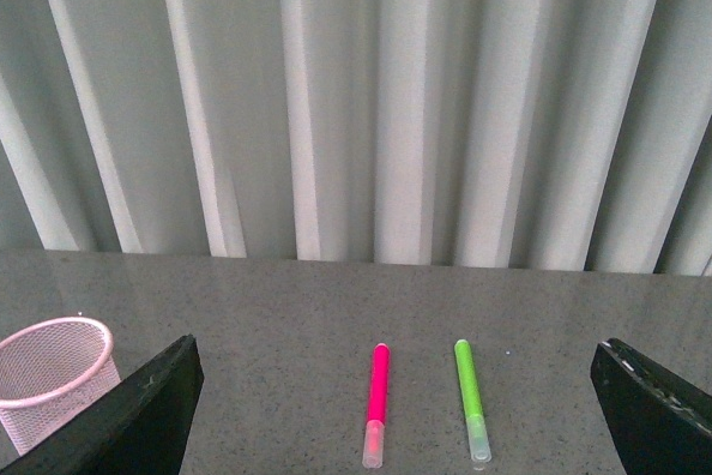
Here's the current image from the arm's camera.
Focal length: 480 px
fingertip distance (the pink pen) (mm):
339
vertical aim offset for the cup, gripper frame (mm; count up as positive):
-212
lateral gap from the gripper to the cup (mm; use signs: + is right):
-251
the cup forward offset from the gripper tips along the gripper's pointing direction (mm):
196
